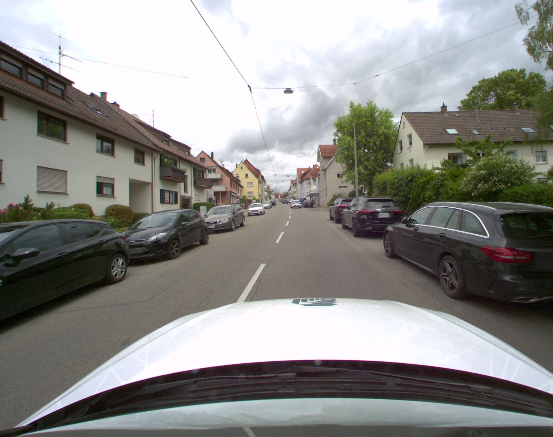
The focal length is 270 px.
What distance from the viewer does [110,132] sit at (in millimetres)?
18469

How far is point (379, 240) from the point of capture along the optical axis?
9169 mm

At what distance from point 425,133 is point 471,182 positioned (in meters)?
20.0

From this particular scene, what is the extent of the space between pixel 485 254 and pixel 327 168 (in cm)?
4784

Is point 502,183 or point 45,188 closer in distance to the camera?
point 502,183

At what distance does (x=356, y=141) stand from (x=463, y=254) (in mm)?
34807

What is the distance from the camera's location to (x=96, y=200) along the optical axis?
1828 centimetres

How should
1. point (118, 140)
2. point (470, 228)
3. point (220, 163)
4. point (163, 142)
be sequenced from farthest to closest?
point (220, 163) → point (163, 142) → point (118, 140) → point (470, 228)

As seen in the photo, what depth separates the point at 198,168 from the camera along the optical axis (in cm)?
3528

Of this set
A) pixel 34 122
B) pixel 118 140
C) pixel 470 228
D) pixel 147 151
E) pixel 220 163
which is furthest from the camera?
pixel 220 163

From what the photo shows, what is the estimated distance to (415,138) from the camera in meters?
26.3

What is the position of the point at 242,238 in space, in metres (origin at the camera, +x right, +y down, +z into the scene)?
(-1.30, 0.77, 11.31)

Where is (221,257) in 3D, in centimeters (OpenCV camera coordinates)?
(-142, 101, 765)

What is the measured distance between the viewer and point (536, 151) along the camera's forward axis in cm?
2364

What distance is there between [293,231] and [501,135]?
86.3ft

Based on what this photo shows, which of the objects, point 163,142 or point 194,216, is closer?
point 194,216

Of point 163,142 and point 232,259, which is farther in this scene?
point 163,142

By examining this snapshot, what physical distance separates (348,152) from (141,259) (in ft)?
91.4

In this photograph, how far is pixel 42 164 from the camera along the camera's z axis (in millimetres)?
14683

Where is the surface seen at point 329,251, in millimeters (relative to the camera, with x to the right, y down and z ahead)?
(1521, 896, 7513)

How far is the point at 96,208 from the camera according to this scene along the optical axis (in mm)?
18274

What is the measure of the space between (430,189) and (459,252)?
10.7 m

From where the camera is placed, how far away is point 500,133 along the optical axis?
79.8 ft
